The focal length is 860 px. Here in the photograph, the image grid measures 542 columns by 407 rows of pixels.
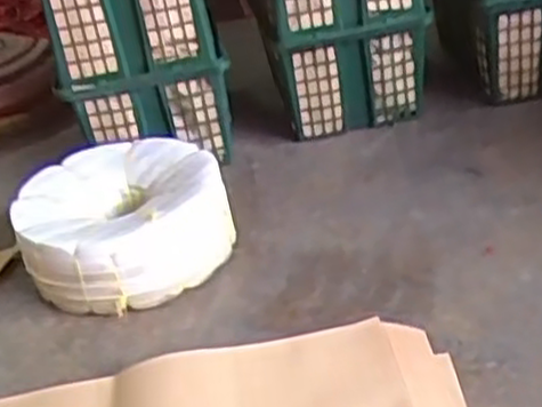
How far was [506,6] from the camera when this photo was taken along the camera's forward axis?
5.736 feet

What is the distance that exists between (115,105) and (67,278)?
1.455 ft

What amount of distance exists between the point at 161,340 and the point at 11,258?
341 mm

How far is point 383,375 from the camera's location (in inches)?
42.27

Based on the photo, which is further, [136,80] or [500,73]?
[500,73]

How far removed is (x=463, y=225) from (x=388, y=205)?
0.145 metres

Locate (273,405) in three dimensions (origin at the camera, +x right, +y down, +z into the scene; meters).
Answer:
(0.003, 0.240, 1.020)

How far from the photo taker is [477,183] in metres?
1.538

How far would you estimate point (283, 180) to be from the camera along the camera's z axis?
1.637 metres

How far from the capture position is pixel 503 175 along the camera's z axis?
1.559 metres

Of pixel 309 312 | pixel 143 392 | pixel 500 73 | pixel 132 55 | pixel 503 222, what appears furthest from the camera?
pixel 500 73

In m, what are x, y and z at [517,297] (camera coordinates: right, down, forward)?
(0.355, 0.135, 1.229)

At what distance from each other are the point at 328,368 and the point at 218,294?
309mm

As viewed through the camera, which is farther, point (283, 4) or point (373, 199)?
point (283, 4)

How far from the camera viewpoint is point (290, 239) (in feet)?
4.788

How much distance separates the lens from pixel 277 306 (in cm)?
130.6

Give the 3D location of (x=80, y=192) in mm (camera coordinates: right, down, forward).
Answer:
(-326, -18, 1481)

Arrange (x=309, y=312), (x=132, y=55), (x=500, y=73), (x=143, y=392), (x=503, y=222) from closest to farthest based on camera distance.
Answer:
(x=143, y=392), (x=309, y=312), (x=503, y=222), (x=132, y=55), (x=500, y=73)

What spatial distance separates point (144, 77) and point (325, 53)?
0.377 m

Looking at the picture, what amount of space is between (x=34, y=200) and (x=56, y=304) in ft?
0.681

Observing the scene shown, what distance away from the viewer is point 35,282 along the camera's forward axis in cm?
138.7

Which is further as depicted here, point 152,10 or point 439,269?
point 152,10

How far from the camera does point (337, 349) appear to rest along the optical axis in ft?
3.733
